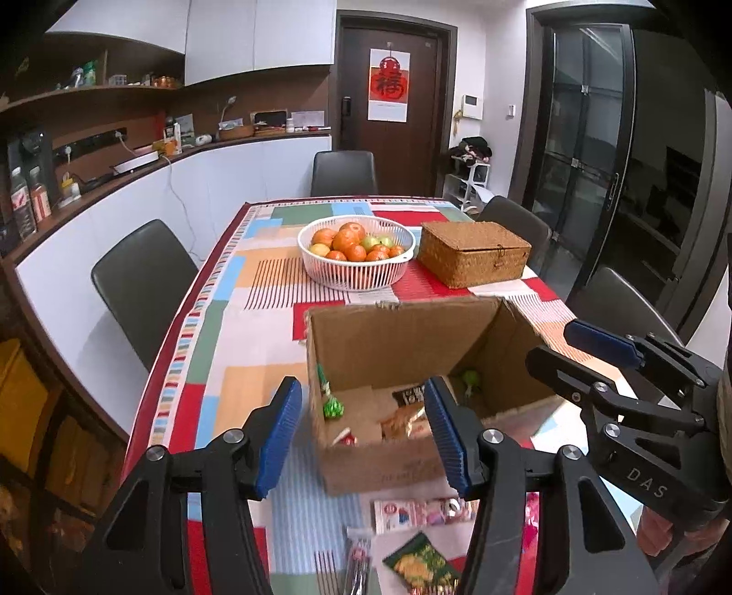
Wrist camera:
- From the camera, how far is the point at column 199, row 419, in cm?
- 31.5 cm
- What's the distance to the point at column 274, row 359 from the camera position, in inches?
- 16.1 in
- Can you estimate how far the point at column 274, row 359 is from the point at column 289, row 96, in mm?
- 2006 mm
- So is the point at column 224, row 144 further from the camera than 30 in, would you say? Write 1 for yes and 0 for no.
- 1
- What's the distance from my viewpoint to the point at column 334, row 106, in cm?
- 164.9 cm
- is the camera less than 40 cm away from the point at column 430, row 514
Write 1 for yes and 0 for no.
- 1
